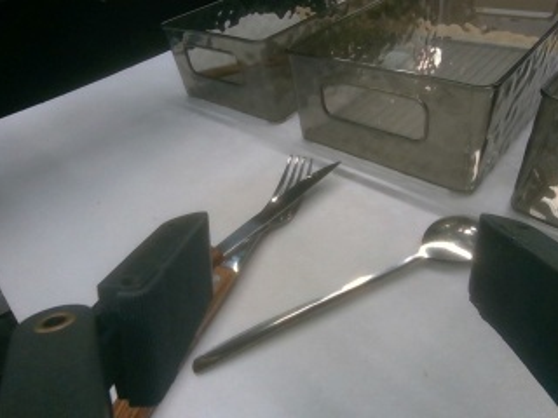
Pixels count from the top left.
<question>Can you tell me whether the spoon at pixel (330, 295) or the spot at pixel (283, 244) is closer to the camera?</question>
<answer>the spoon at pixel (330, 295)</answer>
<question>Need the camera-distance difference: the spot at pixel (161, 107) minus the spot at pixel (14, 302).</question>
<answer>0.179 m</answer>
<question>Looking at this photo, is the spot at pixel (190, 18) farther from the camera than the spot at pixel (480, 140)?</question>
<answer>yes</answer>
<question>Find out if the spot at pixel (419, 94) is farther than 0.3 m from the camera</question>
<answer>no</answer>
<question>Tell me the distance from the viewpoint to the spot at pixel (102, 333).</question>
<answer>0.066 m</answer>
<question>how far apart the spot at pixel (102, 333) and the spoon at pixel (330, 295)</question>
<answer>0.150 m</answer>
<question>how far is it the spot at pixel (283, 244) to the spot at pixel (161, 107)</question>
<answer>0.265 m</answer>
